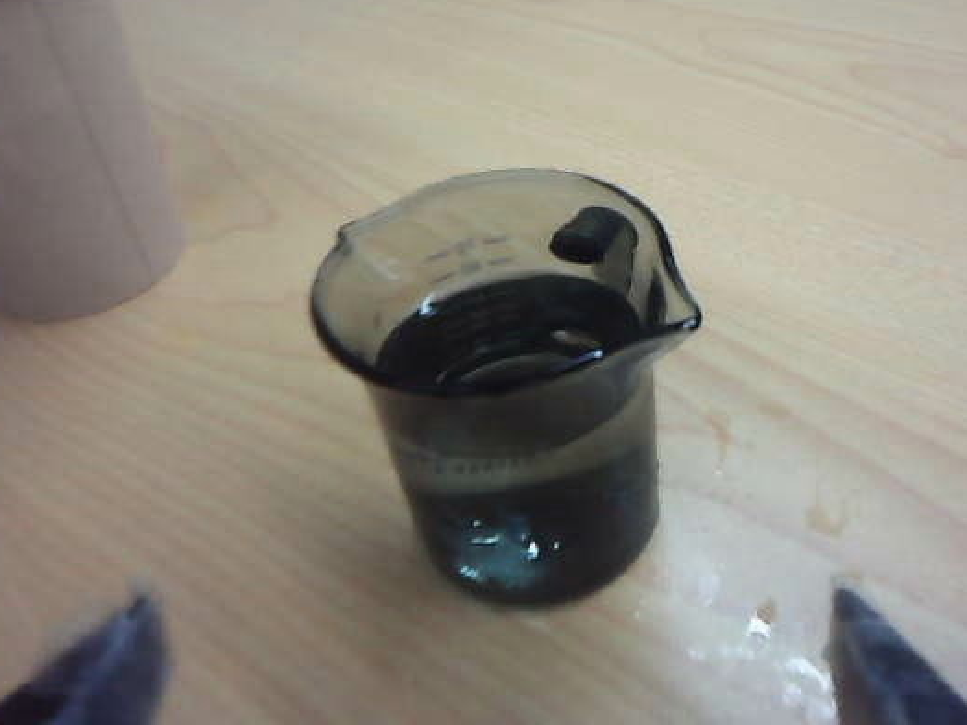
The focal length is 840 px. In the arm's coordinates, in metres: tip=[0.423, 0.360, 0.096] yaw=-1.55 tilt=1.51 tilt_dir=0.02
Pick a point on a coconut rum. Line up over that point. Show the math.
Coconut rum: pixel (504, 342)
Spot straight below the gripper: below the picture
Offset right in the picture ≈ -0.008 m
Offset up in the picture ≈ 0.069 m
Picture right, in the arm's axes = (cos(yaw), sin(yaw)) = (cos(-1.55), sin(-1.55)) = (0.021, -1.000)
Picture up, in the arm's axes = (-sin(yaw), cos(yaw)) = (1.000, 0.021)
Move = offset right · picture right + offset up · picture up = -0.008 · (0.021, -1.000) + 0.069 · (1.000, 0.021) = (0.069, 0.009) m
New position = tip + move = (0.423, 0.360) + (0.069, 0.009) = (0.492, 0.369) m
Length of the move = √(0.069² + 0.009²) = 0.070 m
Lined up before moving (within 0.02 m)? 0.070 ≥ 0.02, so no
